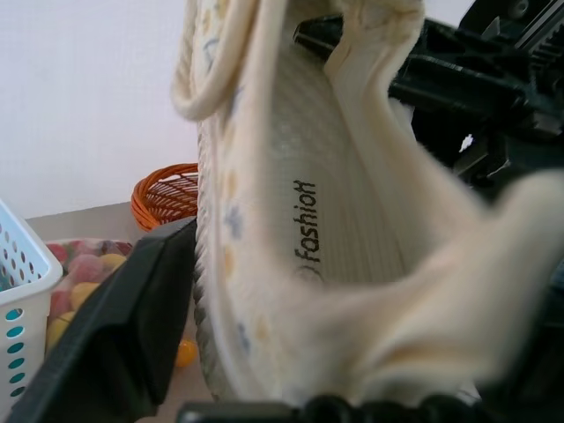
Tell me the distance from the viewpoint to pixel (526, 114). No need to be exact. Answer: roughly 0.09 metres
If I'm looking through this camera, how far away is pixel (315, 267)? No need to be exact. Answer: roughly 0.09 metres
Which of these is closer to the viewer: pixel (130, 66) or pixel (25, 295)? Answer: pixel (25, 295)
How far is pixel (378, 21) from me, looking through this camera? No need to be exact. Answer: roughly 0.08 metres
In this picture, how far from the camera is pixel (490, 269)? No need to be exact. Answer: roughly 0.06 metres
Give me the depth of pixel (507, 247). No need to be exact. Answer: roughly 0.07 metres
